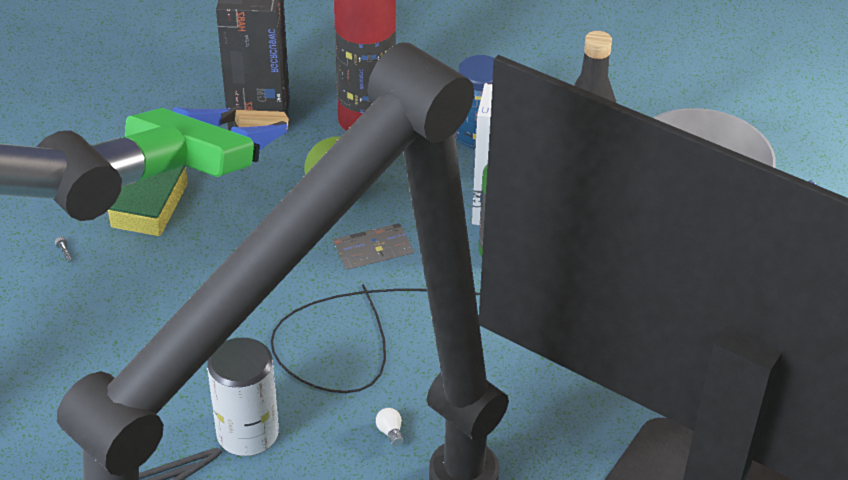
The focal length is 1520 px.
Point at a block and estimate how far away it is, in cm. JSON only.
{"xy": [258, 118], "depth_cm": 163.8}
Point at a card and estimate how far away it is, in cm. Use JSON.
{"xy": [373, 246], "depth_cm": 182.7}
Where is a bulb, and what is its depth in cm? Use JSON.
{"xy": [390, 425], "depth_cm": 161.0}
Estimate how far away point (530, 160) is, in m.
1.39
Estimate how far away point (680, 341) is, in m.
1.42
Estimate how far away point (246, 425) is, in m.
1.56
